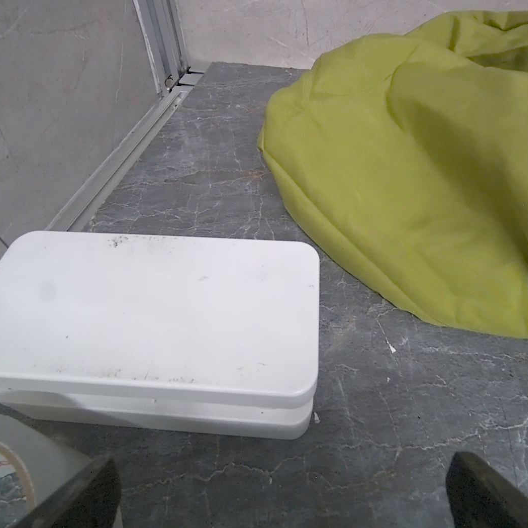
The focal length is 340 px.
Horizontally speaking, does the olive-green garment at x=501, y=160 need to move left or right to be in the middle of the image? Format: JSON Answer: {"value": "left"}
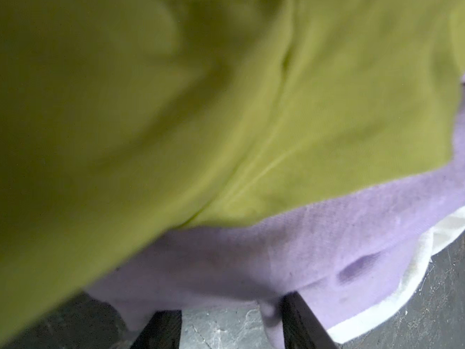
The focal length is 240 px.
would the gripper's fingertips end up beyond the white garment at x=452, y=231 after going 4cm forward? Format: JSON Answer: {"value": false}
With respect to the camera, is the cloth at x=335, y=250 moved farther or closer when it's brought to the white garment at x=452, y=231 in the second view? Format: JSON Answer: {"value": "farther"}
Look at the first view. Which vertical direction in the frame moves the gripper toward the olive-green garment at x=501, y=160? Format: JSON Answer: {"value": "up"}
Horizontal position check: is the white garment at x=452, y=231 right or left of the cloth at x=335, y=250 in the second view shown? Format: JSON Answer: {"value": "right"}
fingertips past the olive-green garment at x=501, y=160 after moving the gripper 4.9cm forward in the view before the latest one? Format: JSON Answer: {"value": false}
